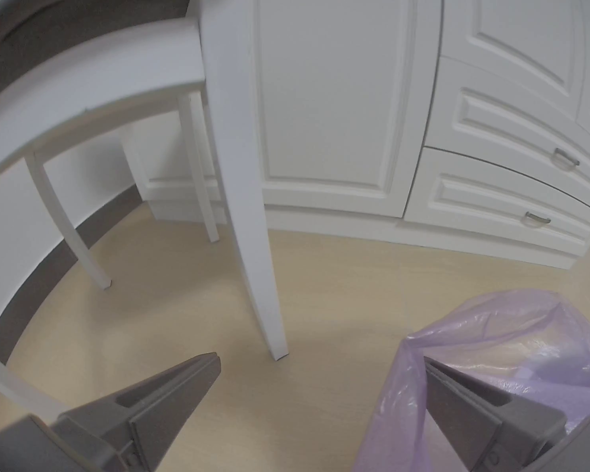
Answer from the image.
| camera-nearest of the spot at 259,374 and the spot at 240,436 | The spot at 240,436. |
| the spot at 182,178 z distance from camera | 53.4cm. |
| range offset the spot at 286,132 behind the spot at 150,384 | 36.0cm. |
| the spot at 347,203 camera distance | 47.8cm. |
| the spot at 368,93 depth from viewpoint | 33.0cm. |
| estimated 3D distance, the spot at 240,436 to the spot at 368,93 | 59.4cm. |
